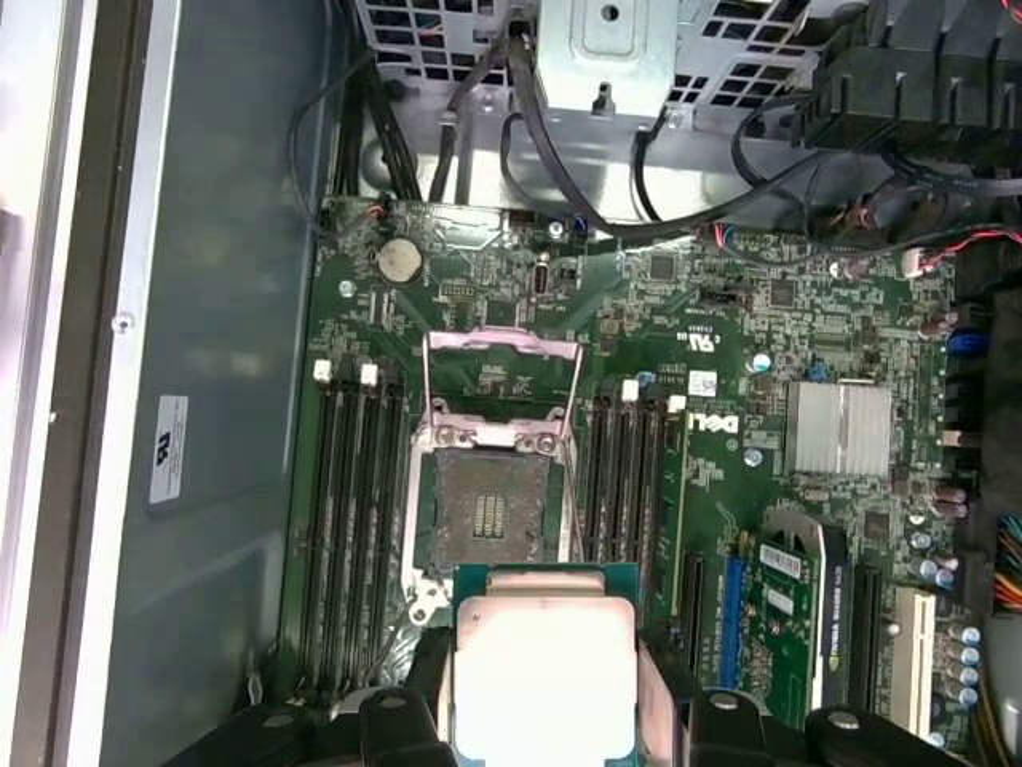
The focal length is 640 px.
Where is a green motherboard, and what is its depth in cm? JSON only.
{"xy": [679, 379], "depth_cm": 29.7}
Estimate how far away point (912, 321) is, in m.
0.300
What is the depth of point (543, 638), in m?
0.149
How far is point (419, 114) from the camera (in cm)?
31.7
